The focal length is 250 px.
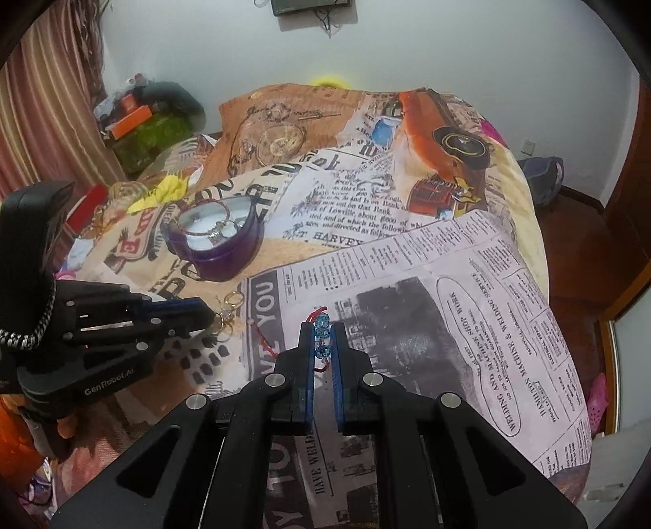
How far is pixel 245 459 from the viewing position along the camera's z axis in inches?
1.83

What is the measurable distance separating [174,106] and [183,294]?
1676 millimetres

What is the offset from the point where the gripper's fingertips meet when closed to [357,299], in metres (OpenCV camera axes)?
(0.030, -0.014, 0.058)

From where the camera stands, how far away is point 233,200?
26.4 centimetres

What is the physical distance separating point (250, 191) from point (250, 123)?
366mm

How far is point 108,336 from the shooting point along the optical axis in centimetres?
10.0

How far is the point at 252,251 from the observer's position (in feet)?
0.78

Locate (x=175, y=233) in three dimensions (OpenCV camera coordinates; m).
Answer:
(-0.145, -0.036, 0.227)

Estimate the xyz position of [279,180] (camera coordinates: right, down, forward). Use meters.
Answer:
(-0.048, -0.113, 0.305)

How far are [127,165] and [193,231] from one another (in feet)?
5.76

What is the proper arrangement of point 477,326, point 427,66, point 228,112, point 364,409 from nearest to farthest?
point 364,409 → point 477,326 → point 228,112 → point 427,66

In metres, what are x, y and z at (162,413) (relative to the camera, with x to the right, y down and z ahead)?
(-0.101, 0.095, 0.121)

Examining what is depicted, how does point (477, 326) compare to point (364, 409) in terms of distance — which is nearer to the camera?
point (364, 409)

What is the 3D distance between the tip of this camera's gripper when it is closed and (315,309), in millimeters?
56

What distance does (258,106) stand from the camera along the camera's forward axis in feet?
1.78

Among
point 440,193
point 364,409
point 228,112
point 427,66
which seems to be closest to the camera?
point 364,409

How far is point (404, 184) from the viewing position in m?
0.28

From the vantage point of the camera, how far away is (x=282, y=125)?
21.25 inches

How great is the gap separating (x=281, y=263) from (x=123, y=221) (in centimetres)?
34.0

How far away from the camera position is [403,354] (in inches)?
5.89

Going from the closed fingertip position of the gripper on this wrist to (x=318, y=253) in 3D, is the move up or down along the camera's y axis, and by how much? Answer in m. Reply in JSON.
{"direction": "up", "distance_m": 0.050}

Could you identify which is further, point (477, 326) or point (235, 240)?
point (235, 240)

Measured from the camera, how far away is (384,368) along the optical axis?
14.4 centimetres

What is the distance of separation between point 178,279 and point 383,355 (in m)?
0.20

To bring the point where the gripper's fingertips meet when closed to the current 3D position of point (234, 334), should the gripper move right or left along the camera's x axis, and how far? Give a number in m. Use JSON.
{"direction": "left", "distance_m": 0.063}

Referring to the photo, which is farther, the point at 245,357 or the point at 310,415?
the point at 245,357

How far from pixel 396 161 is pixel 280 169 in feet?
0.62
